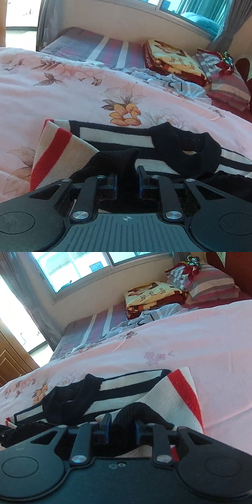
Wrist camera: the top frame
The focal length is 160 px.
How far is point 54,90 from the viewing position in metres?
0.265

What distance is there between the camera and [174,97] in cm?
35.6

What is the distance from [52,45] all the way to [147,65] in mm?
749

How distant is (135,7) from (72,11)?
66.6cm

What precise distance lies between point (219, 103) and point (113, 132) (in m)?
1.228

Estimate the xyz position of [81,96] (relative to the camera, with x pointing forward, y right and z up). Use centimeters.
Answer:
(27.6, -8.0, 5.4)

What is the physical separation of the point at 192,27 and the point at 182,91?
3.755 ft

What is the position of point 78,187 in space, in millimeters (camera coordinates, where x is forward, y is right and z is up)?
(91, -30, -38)

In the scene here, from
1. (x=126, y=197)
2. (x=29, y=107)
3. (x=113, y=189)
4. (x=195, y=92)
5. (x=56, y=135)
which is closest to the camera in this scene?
(x=113, y=189)

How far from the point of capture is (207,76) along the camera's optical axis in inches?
46.39

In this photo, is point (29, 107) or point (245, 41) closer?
point (29, 107)

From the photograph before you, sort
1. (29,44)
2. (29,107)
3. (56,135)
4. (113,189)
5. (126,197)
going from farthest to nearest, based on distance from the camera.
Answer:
(29,44) > (29,107) > (56,135) > (126,197) > (113,189)

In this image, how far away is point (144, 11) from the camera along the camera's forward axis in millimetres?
1325

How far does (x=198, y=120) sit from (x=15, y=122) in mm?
355

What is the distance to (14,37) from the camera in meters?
2.018

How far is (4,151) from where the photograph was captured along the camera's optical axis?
0.165 metres

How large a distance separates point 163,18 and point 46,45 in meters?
1.270

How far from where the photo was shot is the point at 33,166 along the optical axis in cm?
15.3

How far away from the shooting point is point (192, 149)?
0.851 feet

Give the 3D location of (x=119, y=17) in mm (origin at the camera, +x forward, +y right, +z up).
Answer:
(1360, -71, 1129)

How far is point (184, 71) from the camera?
1105mm

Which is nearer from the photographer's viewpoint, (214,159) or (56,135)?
(56,135)

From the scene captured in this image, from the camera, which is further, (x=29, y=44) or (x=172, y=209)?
(x=29, y=44)
